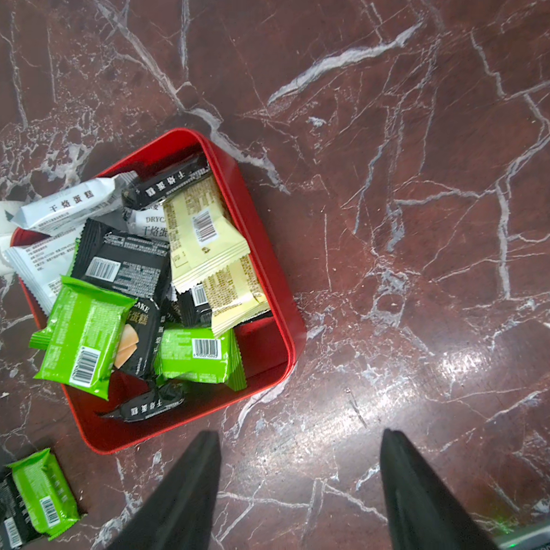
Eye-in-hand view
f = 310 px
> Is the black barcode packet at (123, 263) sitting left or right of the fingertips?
Should be left.
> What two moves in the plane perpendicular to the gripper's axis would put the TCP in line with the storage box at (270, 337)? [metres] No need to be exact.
To line the gripper up with the storage box at (270, 337) in its own frame, it should move 0.03 m left and 0.08 m down.
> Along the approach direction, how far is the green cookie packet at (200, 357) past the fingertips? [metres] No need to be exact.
Looks like 0.13 m.
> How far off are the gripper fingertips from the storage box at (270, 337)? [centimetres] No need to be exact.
The fingertips are 18 cm from the storage box at (270, 337).
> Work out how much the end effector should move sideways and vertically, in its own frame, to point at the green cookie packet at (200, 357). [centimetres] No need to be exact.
To line the gripper up with the green cookie packet at (200, 357) in its own frame, it should move 8 cm left and 8 cm down.
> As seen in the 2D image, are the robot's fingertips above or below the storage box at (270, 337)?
In the 2D image, the robot's fingertips are below the storage box at (270, 337).
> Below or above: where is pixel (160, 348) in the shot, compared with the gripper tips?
In the shot, pixel (160, 348) is above the gripper tips.
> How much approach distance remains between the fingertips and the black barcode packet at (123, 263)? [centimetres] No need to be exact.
15 cm.
